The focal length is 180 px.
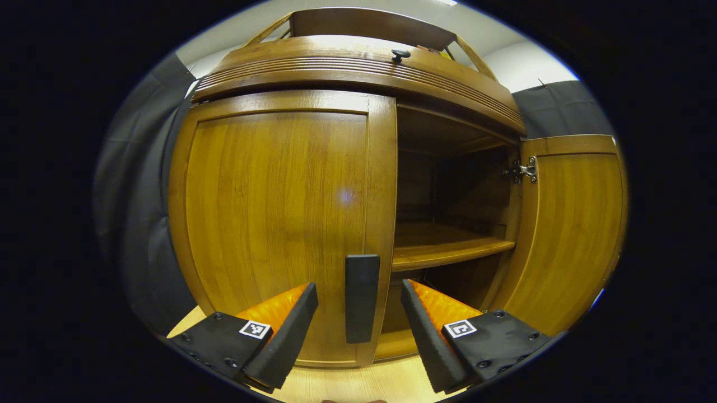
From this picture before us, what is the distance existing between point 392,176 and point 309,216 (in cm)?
9.8

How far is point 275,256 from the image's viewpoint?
16.9cm

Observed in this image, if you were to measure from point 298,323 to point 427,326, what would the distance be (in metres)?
0.080

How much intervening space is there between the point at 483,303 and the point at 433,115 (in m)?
0.464

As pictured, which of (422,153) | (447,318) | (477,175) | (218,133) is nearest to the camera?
(447,318)

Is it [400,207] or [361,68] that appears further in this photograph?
[400,207]

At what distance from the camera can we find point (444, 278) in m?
0.471

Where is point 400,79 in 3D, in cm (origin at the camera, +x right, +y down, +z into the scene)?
(5.2, -17.1, 16.4)

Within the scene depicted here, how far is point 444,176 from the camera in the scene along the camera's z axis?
0.501 m

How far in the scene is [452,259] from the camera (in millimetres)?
215

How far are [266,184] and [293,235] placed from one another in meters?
0.064

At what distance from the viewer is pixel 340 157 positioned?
17.4 centimetres

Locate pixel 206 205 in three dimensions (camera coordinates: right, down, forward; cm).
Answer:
(-16.4, 0.3, 14.5)

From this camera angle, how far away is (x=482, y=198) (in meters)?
0.336

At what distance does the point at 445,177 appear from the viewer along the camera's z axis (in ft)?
1.622

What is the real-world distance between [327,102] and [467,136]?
0.256 meters

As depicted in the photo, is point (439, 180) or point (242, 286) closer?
point (242, 286)

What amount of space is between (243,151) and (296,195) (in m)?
0.078

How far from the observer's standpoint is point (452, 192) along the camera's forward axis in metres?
0.457

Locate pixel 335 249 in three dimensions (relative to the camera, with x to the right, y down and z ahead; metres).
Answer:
(-0.023, 0.055, 0.181)

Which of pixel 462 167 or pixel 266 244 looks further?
pixel 462 167

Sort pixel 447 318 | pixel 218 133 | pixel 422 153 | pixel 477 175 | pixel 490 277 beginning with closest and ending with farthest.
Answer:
pixel 447 318 → pixel 218 133 → pixel 490 277 → pixel 477 175 → pixel 422 153

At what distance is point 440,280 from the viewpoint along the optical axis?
49.0cm
